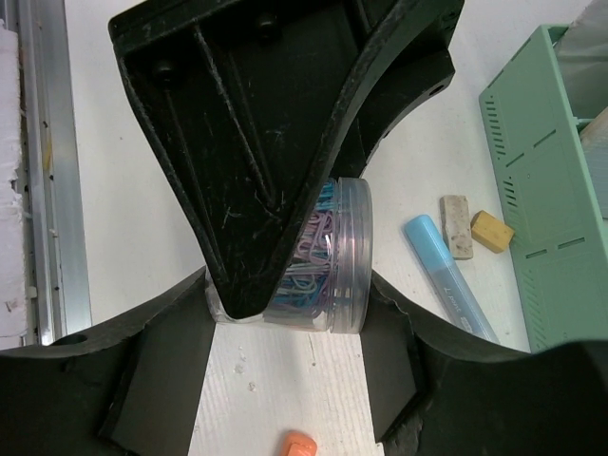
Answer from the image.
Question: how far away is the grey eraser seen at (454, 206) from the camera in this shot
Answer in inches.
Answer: 12.3 inches.

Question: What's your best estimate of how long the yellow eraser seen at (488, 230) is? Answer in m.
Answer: 0.034 metres.

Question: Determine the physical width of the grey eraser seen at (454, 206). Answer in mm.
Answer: 23 millimetres.

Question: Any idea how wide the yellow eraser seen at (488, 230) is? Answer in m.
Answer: 0.024 metres.

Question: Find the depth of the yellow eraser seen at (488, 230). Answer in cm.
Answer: 30.6 centimetres.

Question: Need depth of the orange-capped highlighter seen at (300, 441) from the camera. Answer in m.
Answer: 0.253 metres.

